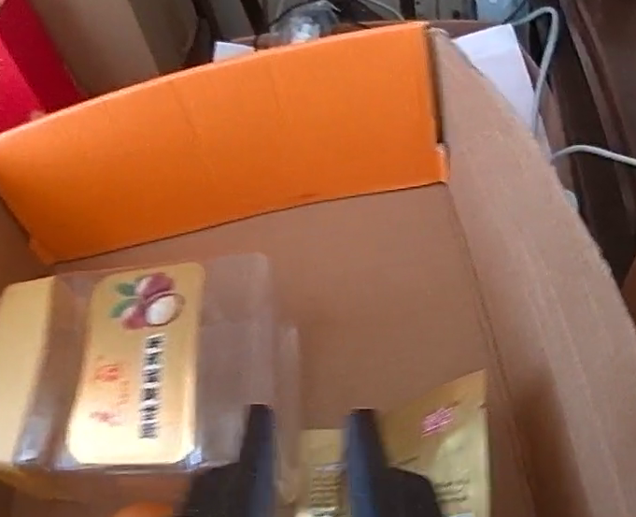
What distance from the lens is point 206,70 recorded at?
0.240 metres

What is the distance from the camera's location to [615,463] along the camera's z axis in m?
0.141

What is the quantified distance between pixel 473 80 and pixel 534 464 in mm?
149

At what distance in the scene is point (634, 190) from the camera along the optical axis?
1.048 feet

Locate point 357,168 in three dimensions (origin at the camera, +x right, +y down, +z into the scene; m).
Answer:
(0.020, -0.045, 0.285)

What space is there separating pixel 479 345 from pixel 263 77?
0.150 meters

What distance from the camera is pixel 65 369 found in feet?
0.639

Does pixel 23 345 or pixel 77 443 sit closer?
pixel 77 443

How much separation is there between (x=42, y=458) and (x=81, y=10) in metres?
0.531

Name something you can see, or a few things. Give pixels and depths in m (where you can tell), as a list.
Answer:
- gold foil packet (407, 457)
- yellow fruit-label carton (118, 373): 0.191 m

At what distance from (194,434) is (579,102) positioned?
0.437 metres

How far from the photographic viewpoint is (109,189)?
0.913ft

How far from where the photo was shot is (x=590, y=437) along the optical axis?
15.7 centimetres

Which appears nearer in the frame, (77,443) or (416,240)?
(77,443)

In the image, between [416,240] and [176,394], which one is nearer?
[176,394]

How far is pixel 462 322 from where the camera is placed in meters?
0.246

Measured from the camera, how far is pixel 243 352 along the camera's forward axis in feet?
0.617

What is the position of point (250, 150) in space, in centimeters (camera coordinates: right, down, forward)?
(-3.2, -5.2, 27.2)
